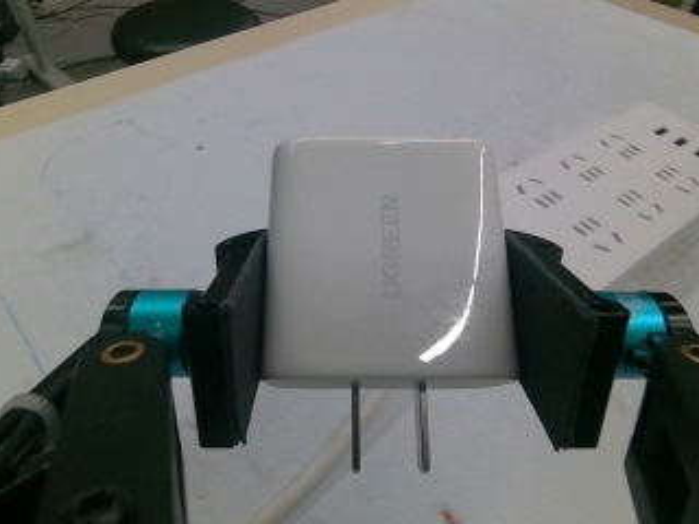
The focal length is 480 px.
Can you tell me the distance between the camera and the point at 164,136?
0.333 meters

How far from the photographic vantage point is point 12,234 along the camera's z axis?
0.263m

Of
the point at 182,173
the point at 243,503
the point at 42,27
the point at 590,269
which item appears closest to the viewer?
the point at 243,503

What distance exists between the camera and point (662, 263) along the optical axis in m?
0.281

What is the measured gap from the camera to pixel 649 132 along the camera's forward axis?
1.054 ft

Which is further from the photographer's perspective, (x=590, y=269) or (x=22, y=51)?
(x=22, y=51)

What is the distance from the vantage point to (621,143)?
0.310m

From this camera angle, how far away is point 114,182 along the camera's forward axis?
11.74 inches

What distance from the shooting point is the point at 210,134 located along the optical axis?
1.111 ft

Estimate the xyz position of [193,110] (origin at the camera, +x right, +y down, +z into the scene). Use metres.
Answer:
(-0.119, -0.115, 0.357)

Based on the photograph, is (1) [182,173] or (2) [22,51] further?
(2) [22,51]

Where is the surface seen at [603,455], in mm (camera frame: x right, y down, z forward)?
(108, 82, 202)

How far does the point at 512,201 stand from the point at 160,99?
0.900 feet

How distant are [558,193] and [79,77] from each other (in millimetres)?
1804

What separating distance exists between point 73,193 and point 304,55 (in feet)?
0.778

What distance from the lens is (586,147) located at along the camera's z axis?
30.3cm

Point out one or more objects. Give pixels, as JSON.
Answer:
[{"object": "white charger", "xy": [381, 263]}]

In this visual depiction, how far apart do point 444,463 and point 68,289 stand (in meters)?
0.202
